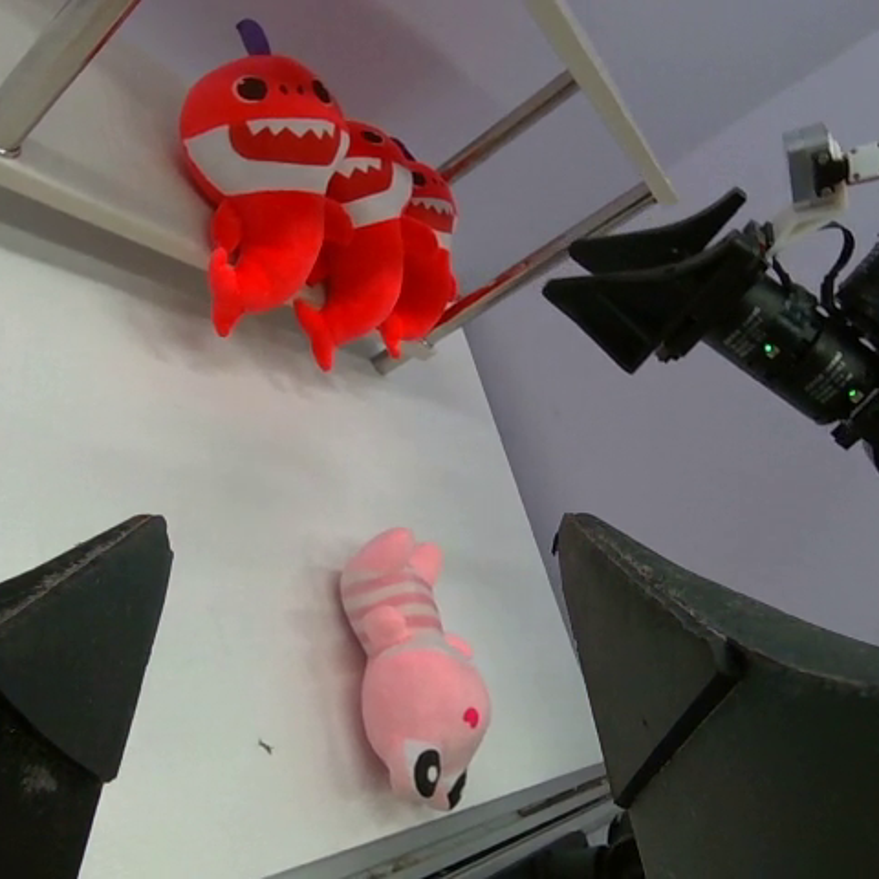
Put a dot at the midpoint of the pink toy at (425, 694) and the red monster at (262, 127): is the red monster to the dot's left or right?
=> Left.
If a gripper meant to grasp the rightmost of the red monster or the pink toy in the image slipped onto the other one, which did it end up grasping?
=> The red monster.
